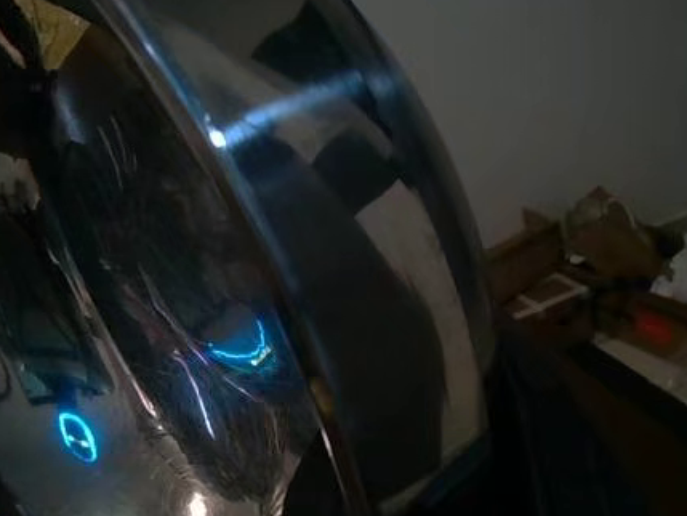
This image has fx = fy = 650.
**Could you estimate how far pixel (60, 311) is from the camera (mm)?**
179

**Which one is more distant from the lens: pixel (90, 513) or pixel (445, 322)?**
pixel (90, 513)

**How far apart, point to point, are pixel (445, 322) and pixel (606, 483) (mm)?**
24

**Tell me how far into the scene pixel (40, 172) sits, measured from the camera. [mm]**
160

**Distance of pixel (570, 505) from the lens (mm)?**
64

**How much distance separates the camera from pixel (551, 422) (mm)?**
73

